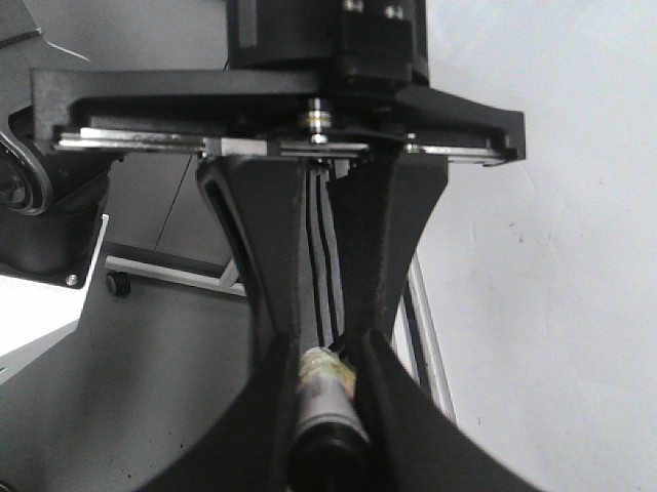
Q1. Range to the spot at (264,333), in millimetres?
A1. 147 mm

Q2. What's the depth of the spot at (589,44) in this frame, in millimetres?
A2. 371 mm

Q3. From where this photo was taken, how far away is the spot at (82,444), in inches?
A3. 39.3 in

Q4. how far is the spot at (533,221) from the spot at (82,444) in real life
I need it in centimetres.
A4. 98.5 cm

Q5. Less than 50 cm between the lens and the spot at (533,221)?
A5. yes

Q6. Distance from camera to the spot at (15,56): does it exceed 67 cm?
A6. no

